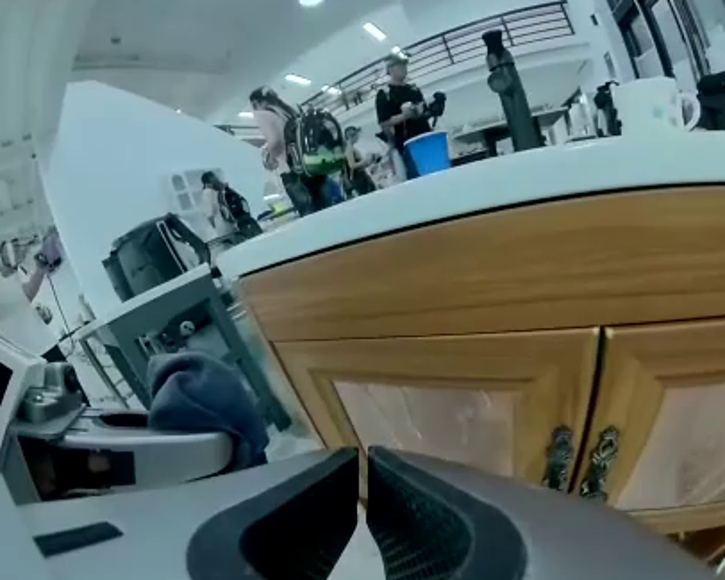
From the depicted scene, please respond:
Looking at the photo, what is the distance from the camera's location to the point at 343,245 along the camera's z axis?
18.0 centimetres

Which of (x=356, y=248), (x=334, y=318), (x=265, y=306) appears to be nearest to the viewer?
(x=356, y=248)

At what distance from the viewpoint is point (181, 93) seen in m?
3.51

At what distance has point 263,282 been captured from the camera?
8.91 inches

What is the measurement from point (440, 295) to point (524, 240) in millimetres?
57

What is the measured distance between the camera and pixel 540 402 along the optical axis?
0.15m

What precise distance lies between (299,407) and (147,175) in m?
3.77

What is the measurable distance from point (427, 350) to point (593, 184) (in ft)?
0.45

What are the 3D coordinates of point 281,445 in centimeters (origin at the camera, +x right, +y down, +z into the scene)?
(-34.7, 65.2, 100.4)

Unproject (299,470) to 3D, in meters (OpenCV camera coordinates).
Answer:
(-0.021, 0.059, 0.077)

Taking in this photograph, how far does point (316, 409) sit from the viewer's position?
0.901 feet

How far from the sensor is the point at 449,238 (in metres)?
0.14

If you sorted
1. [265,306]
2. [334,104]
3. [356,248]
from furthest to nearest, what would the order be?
[334,104] > [265,306] > [356,248]

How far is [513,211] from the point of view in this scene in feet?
0.40

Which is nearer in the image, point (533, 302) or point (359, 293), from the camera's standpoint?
point (533, 302)

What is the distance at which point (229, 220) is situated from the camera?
8.990ft

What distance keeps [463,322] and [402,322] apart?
41mm

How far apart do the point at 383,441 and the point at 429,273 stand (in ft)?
0.65

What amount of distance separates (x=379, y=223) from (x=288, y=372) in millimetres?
190

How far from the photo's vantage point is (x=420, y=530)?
61mm

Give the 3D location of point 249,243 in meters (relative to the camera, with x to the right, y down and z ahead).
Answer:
(-0.094, -0.040, 0.217)

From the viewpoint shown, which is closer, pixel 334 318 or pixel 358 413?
pixel 334 318

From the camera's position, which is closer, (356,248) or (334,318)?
(356,248)
